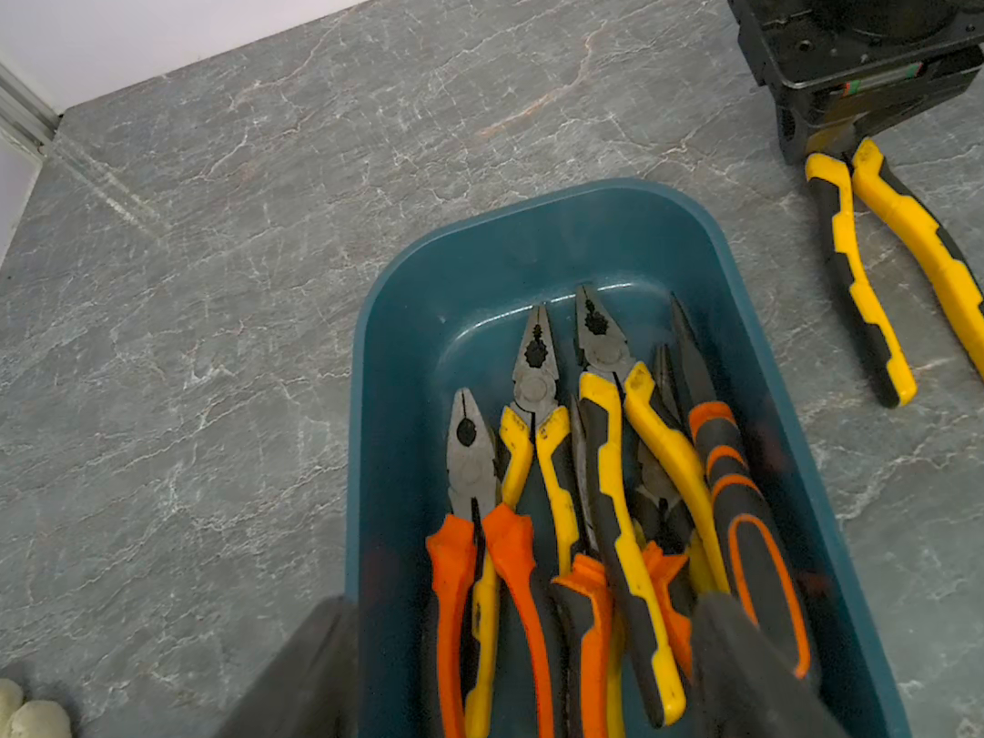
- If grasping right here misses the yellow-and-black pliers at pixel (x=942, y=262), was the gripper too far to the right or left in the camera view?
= left
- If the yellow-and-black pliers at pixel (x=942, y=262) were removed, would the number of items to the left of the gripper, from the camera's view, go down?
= no
